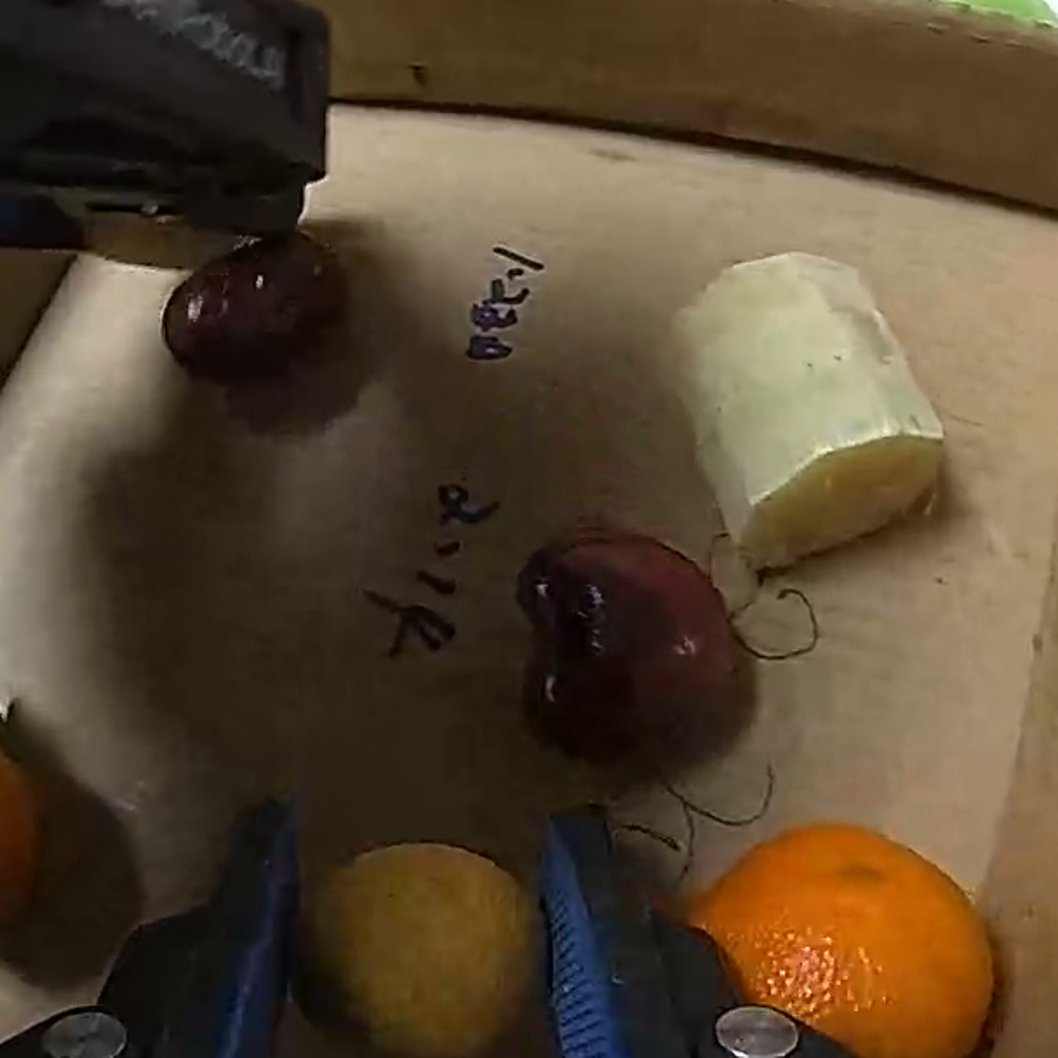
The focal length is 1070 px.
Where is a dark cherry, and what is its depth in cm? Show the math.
Location: (260, 307)
Opposite edges: (173, 356), (340, 266)
Apparent size = √((340 − 173)² + (356 − 266)²) = 190 px
True size ≈ 3.2 cm
Depth = focal length × true size / apparent size = 1070 × 3.2 / 190 = 18.0 cm
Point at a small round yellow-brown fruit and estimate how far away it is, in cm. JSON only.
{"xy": [415, 937], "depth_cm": 10.6}
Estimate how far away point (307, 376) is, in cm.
18.2
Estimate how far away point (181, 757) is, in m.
0.16
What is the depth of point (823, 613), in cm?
14.2
